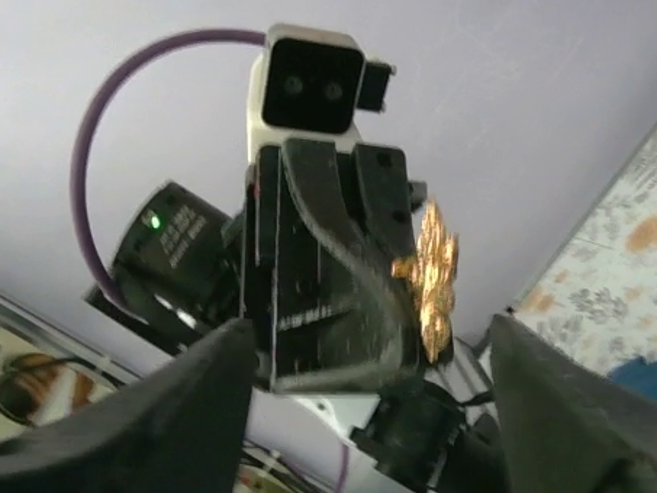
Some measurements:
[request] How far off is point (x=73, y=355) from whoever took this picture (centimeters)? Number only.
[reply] 83.5
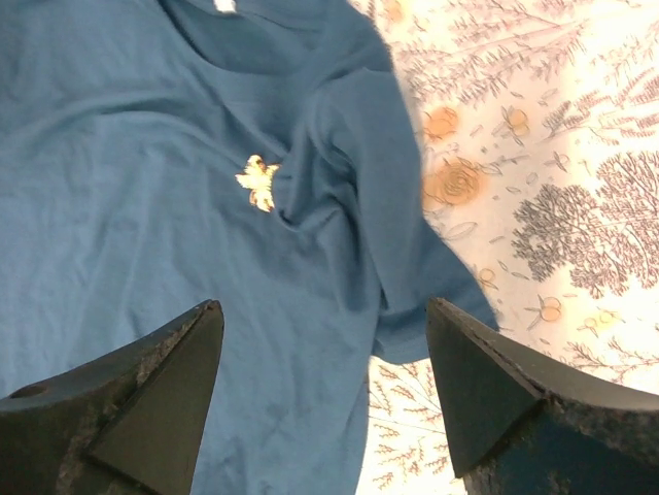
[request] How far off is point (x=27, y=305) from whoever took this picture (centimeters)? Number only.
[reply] 41.2
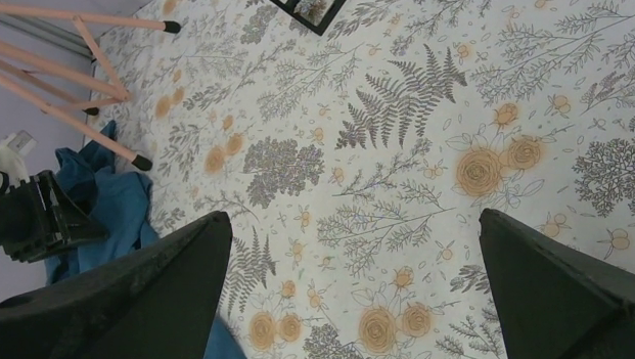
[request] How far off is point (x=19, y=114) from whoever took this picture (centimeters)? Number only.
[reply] 89.1
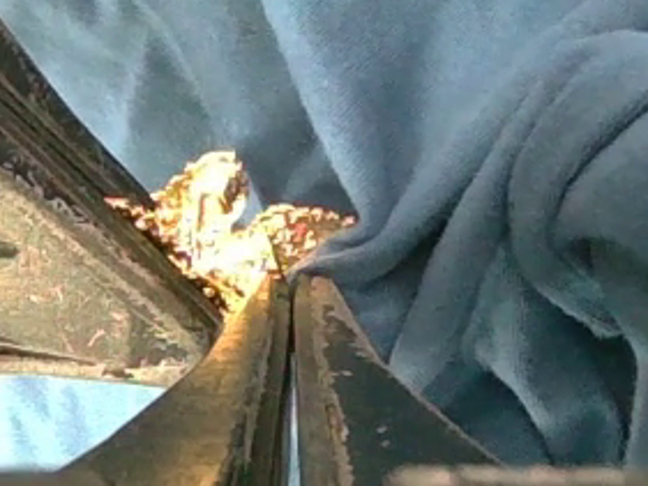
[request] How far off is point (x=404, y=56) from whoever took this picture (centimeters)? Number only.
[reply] 15.4
